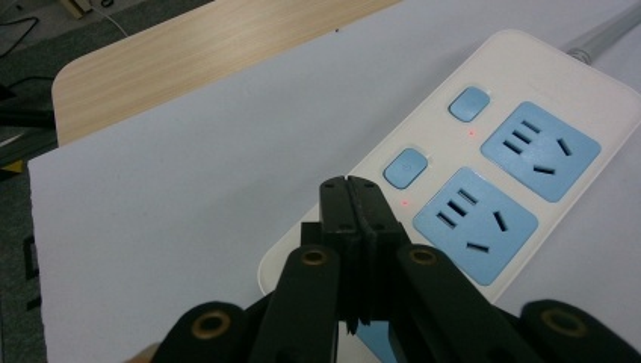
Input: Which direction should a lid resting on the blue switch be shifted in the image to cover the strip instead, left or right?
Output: Right.
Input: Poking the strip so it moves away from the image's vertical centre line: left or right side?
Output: Left.
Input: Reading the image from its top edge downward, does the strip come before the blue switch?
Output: Yes.
